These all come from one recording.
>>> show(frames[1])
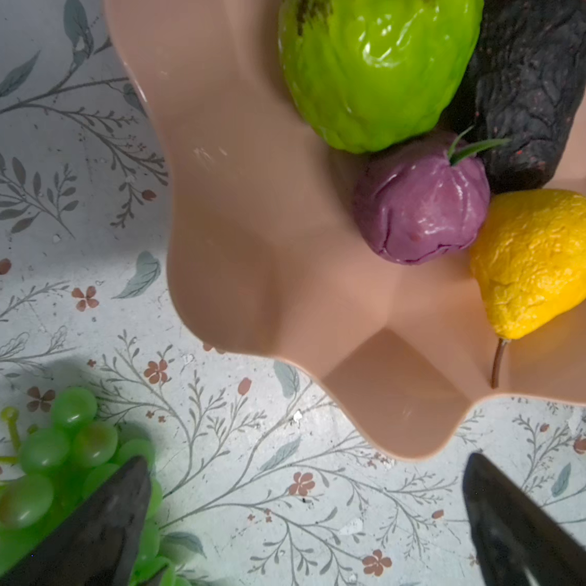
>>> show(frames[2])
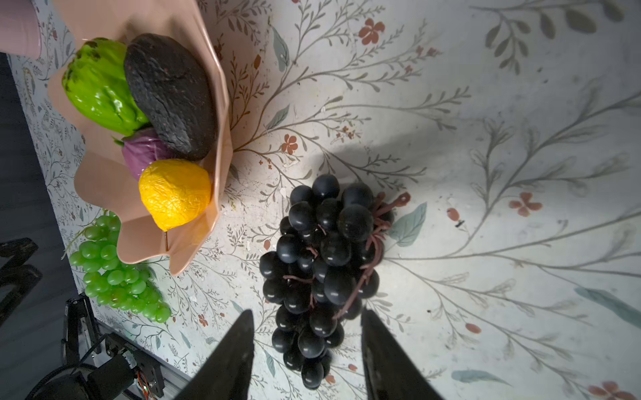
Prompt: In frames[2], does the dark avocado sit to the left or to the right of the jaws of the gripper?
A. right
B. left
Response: B. left

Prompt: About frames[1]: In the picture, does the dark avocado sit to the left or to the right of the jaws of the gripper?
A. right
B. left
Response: A. right

